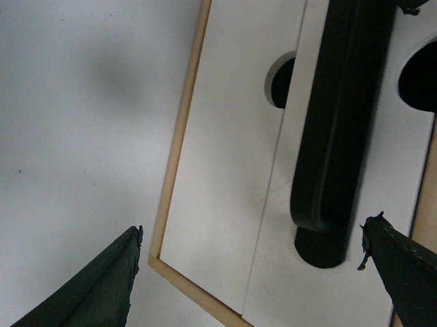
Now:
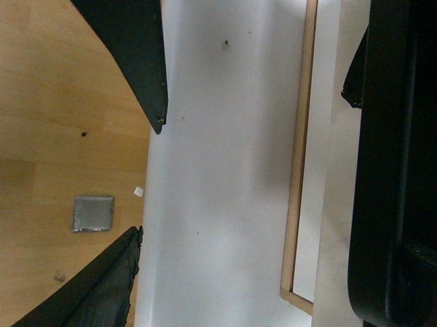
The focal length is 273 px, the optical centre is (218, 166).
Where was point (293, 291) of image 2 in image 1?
[160, 257]
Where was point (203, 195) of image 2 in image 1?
[34, 129]
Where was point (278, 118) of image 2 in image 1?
[159, 61]
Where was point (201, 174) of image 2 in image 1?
[33, 102]
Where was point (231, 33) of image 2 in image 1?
out of view
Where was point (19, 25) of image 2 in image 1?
out of view
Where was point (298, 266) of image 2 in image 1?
[165, 230]
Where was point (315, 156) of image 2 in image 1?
[195, 108]
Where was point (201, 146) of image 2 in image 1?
[36, 65]
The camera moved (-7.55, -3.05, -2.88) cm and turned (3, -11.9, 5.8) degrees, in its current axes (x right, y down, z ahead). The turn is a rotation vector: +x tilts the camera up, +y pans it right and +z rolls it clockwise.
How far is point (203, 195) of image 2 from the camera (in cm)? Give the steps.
Match in image 1: (34, 129)
Lens distortion: small
With the camera's turn undone = (34, 129) rotated by (-3, 11.9, -5.8) degrees = (106, 161)
Shift in x = 106 − 203 = -97 px
Pixels from centre = 106 − 218 = -112 px
Depth = (focal length × move right − pixels from centre × move ahead) ÷ shift = (273 × (-7.55) − (-112) × (-2.88)) ÷ (-97) = (-2061.15 − 322.56) ÷ (-97) = -2383.71 ÷ (-97) = 24.6 cm
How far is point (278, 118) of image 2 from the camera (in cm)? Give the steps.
Match in image 1: (159, 61)
Lens distortion: small
With the camera's turn undone = (159, 61) rotated by (-3, 11.9, -5.8) degrees = (208, 83)
Shift in x = 208 − 278 = -70 px
Pixels from centre = 208 − 218 = -10 px
Depth = (focal length × move right − pixels from centre × move ahead) ÷ shift = (273 × (-7.55) − (-10) × (-2.88)) ÷ (-70) = (-2061.15 − 28.8) ÷ (-70) = -2089.95 ÷ (-70) = 29.9 cm
